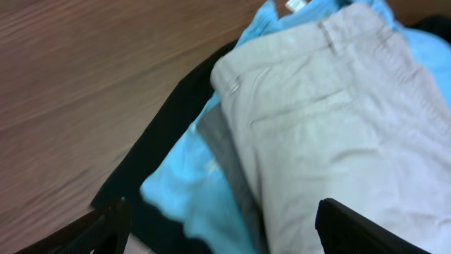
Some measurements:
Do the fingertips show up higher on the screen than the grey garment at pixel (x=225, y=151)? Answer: No.
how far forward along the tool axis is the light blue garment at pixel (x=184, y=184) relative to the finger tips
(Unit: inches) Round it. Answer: 5 in.
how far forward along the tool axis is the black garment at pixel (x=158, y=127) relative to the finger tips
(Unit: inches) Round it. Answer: 8 in.
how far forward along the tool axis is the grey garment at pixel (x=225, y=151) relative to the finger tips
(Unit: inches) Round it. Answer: 6 in.
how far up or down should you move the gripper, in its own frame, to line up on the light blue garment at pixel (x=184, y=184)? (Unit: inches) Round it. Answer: 4 in down.
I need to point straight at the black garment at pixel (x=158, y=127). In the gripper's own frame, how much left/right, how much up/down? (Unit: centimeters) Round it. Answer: 8 cm to the left, 5 cm down.
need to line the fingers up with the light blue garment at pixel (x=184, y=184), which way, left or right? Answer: Left.
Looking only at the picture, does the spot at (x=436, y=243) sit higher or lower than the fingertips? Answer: Lower.
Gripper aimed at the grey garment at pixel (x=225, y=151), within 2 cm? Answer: No.
